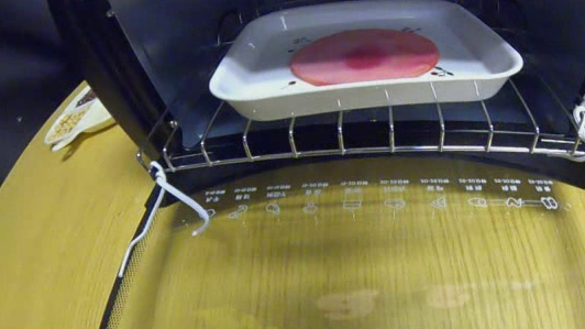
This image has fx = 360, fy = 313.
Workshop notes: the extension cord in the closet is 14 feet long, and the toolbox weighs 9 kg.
Question: The point at (117, 203) and the black metal toaster oven located at (376, 50): which is further from the camera?
Answer: The point at (117, 203)

Question: i need the depth for the point at (228, 302)
Answer: 17.6cm

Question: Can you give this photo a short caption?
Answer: White tray inside an open oven

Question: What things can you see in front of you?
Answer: I can see an open oven with a wire rack, a white tray with a round red shape in it, a glass door with printed markings, and a yellow wood-grain surface.

Question: The point at (168, 237) — depth?
Answer: 21.9cm

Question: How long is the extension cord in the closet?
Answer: 14 feet

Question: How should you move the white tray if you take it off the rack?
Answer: Keep it level and grip it firmly

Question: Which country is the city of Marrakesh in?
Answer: Marrakesh is in Morocco.

